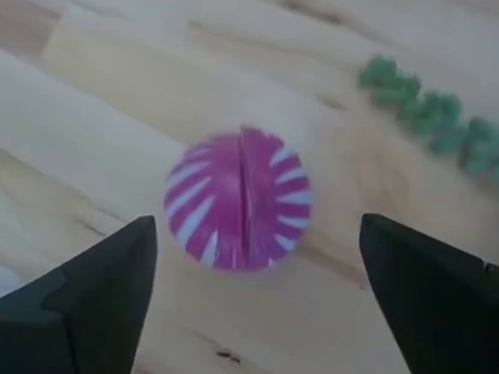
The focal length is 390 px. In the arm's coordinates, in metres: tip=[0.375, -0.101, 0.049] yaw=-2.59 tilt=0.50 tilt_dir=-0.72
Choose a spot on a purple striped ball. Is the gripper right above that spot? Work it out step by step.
Purple striped ball: pixel (238, 194)
Spot straight below the gripper: (264, 225)
Error right in the picture ≈ -0.008 m
Error up in the picture ≈ 0.011 m
Picture right, in the arm's axes = (cos(yaw), sin(yaw)) = (cos(-2.59), sin(-2.59)) = (-0.852, -0.524)
Picture up, in the arm's axes = (-sin(yaw), cos(yaw)) = (0.524, -0.852)
Move = error right * picture right + error up * picture up = -0.008 * (-0.852, -0.524) + 0.011 * (0.524, -0.852) = (0.013, -0.005) m
New position = tip + move = (0.375, -0.101) + (0.013, -0.005) = (0.388, -0.106) m
Length of the move = sqrt(0.013^2 + (-0.005)^2) = 0.014 m
Lined up (within 0.02 m)? 0.014 < 0.02, so yes
